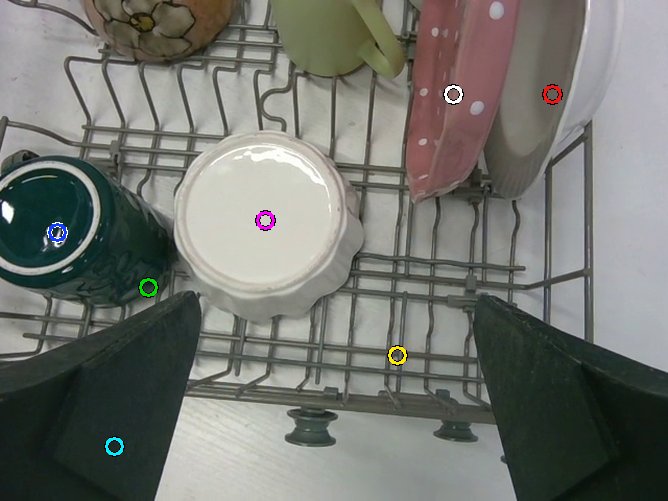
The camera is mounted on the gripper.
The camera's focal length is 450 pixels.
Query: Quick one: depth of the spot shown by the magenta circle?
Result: 30.3 centimetres
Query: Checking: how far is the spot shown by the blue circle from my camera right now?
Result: 26.2 centimetres
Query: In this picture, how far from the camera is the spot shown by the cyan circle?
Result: 9.6 centimetres
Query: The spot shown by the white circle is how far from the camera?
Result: 20.1 centimetres
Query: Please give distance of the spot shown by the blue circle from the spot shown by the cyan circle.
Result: 20.7 centimetres
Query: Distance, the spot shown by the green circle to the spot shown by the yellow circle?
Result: 19.2 centimetres
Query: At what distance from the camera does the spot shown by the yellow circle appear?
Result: 33.4 centimetres
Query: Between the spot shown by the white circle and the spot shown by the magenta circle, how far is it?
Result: 15.0 centimetres
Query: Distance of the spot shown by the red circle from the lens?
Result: 23.4 centimetres
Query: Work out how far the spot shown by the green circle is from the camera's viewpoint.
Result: 34.1 centimetres
